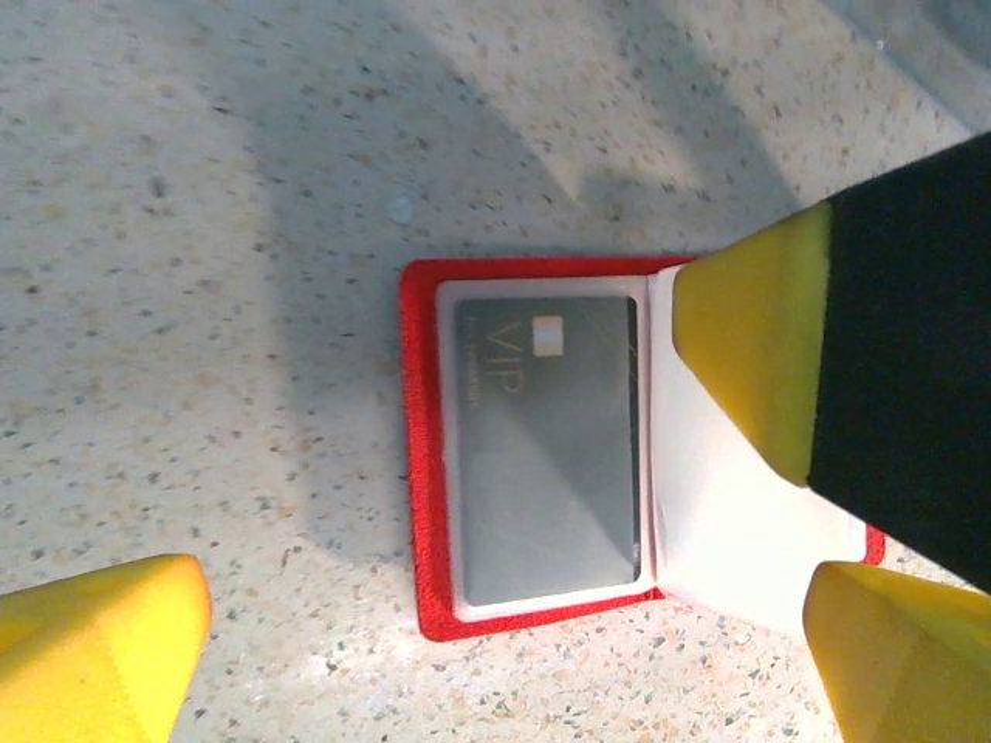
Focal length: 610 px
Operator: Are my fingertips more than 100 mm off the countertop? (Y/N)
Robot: N
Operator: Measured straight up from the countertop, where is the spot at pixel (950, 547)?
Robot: Its height is 121 mm.
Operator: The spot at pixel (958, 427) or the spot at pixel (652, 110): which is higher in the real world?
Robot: The spot at pixel (958, 427) is higher.
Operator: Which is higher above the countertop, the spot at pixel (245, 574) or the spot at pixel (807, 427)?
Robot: It's the spot at pixel (807, 427).
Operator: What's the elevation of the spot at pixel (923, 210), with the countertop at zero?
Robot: It's 122 mm up.
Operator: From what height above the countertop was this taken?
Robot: It's 175 mm up.
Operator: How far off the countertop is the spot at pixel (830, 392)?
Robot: Its height is 113 mm.
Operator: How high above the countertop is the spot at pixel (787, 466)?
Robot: Its height is 107 mm.
